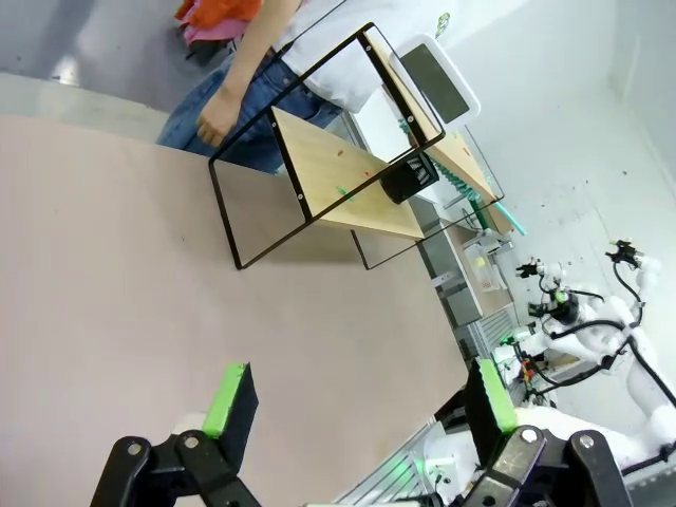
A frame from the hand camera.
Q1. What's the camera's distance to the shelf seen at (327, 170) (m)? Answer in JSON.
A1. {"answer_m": 0.589}

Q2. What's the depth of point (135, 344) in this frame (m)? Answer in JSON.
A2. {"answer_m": 0.388}

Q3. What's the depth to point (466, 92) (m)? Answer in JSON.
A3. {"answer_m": 0.475}

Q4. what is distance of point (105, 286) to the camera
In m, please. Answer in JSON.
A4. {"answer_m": 0.386}

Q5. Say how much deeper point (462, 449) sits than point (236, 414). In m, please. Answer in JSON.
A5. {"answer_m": 0.798}

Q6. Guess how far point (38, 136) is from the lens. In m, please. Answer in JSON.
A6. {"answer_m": 0.368}

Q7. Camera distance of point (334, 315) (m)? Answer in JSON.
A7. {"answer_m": 0.718}

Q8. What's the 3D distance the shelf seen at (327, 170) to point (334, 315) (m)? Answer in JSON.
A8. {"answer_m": 0.277}

